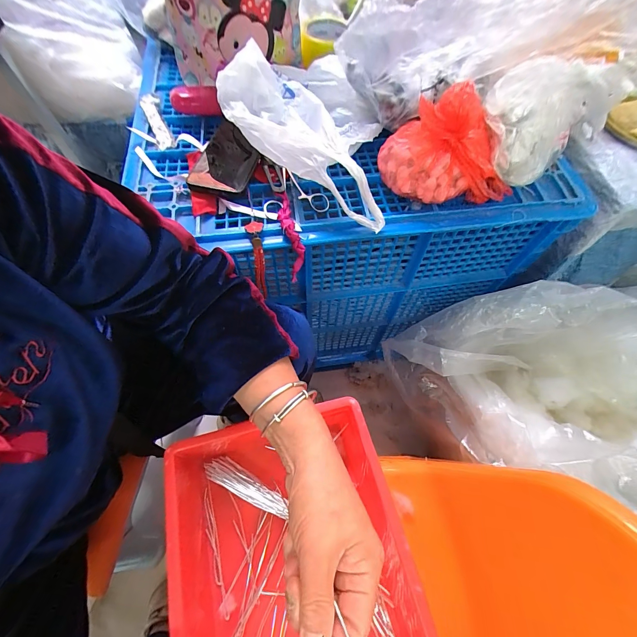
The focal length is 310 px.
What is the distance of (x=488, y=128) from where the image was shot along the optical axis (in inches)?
16.51

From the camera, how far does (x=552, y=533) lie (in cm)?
26.5

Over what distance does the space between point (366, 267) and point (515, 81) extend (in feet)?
0.94

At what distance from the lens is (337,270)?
1.594ft

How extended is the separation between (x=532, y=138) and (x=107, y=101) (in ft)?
2.77

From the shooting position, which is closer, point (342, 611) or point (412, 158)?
point (342, 611)

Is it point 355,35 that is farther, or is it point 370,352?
point 370,352

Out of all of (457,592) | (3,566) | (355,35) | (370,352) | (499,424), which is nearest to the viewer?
(3,566)

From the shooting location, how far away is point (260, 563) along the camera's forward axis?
0.39 m

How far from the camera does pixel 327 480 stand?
23.9cm

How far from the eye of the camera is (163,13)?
1.715 feet

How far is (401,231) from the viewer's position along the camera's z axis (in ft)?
1.35

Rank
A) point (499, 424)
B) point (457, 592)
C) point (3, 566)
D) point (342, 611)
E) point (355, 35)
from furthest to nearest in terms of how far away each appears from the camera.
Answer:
point (499, 424), point (355, 35), point (457, 592), point (3, 566), point (342, 611)

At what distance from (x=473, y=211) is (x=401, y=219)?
97 millimetres

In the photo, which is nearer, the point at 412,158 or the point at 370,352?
the point at 412,158

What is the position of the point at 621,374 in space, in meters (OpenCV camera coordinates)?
(0.519, 0.096, 0.530)

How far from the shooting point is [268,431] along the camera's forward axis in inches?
11.31

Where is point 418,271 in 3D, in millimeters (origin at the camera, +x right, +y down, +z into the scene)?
(167, -78, 518)

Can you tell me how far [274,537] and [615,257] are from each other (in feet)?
2.20

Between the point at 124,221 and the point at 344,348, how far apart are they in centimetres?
58.5

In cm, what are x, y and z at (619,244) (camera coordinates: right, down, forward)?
(47.1, -11.5, 48.4)

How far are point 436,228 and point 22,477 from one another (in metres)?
0.50

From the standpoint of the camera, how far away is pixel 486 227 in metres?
0.44
